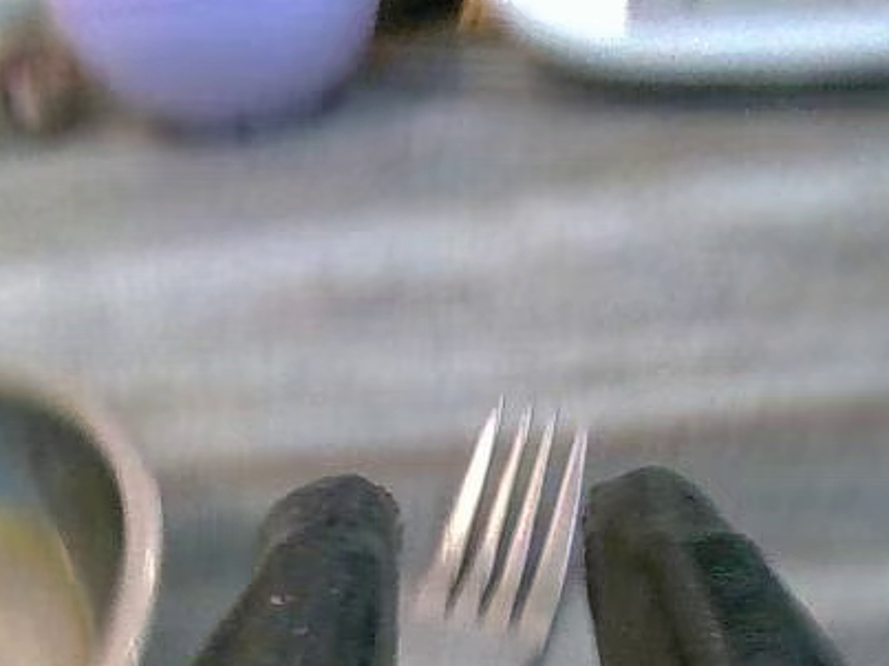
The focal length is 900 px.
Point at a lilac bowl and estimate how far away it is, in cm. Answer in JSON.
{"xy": [206, 38], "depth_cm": 32.2}
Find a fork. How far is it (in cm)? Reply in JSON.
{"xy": [479, 611], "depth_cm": 14.4}
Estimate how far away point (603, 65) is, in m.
0.33
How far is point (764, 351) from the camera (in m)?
0.20
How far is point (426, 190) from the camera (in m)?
0.30
